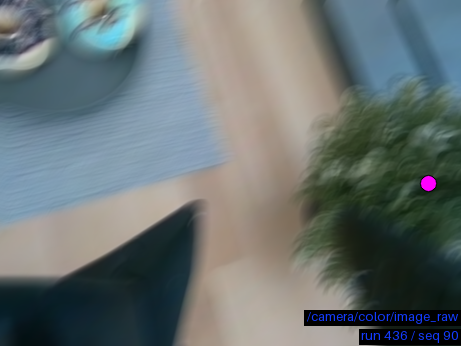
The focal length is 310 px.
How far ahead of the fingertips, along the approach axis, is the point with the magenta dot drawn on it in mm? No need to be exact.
86 mm.
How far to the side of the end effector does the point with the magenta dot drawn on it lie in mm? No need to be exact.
112 mm right.
